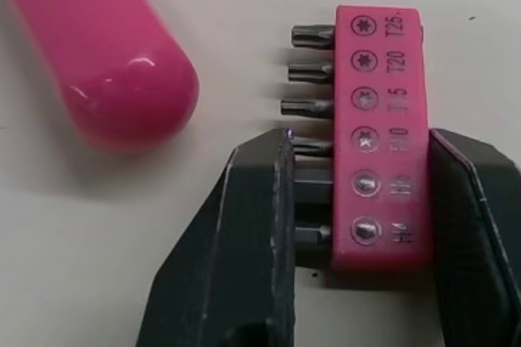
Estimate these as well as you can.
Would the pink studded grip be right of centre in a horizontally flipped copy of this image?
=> No.
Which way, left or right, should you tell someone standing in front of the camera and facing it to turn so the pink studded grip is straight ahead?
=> Left.
